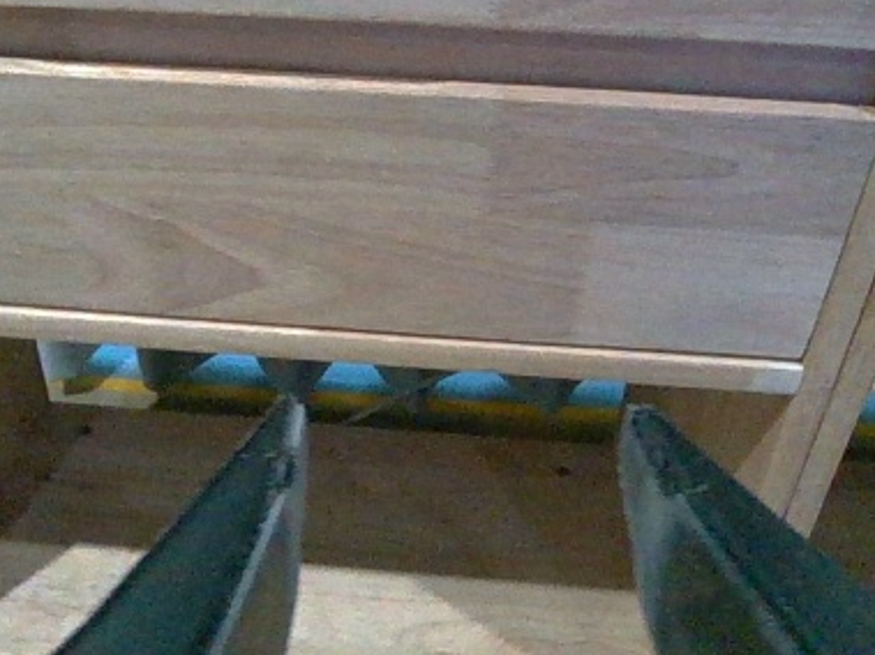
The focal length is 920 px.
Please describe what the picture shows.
The picture shows two dark green gripper fingers pointing towards a wooden piece of furniture with a flat front panel above an open space, through which a blue and yellow patterned surface can be seen.

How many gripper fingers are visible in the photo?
Two gripper fingers are visible in the photo.

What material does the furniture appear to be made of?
The furniture appears to be made of wood.

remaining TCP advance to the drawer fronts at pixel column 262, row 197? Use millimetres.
around 297 millimeters

